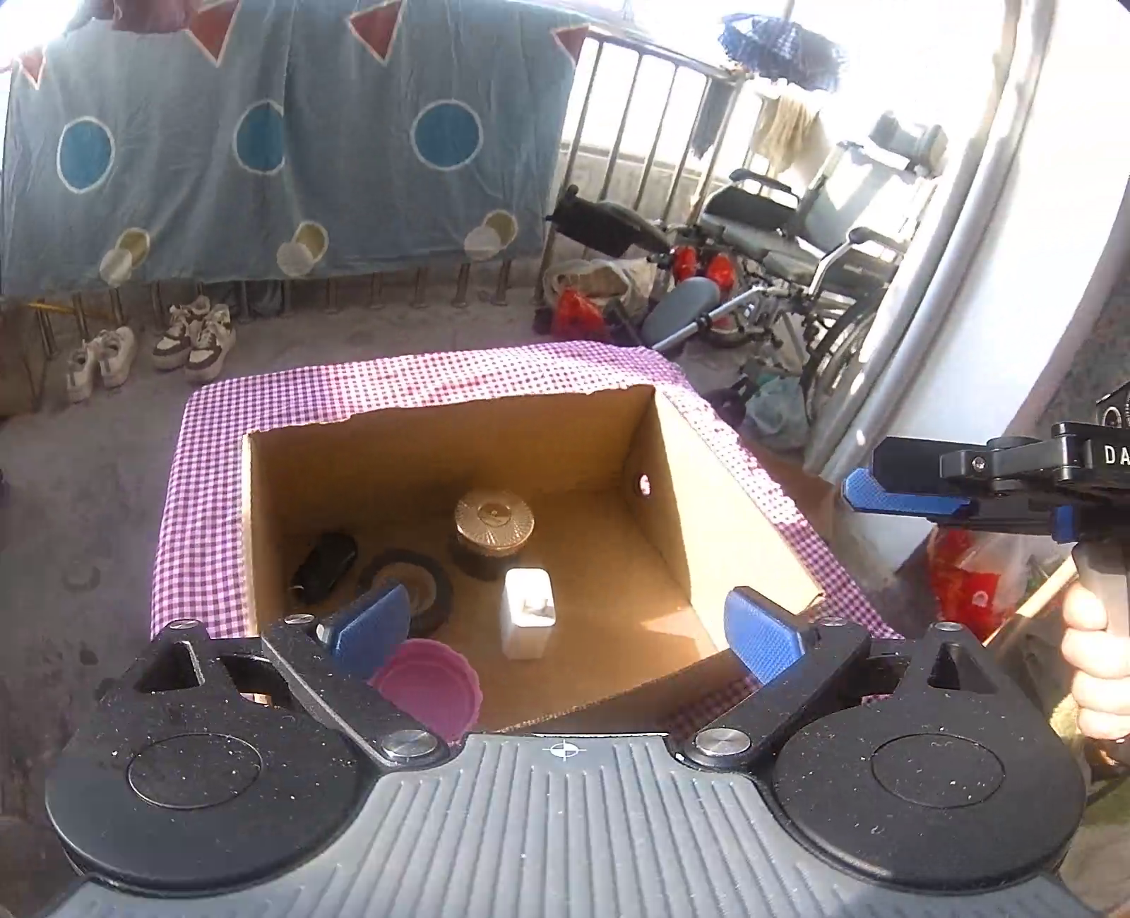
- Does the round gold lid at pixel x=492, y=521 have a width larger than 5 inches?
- No
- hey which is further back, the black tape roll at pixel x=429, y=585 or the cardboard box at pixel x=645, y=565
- The cardboard box
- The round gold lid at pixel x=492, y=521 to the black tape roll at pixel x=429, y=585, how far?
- 2.3 inches
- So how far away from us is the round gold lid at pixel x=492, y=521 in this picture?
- 13.7 inches
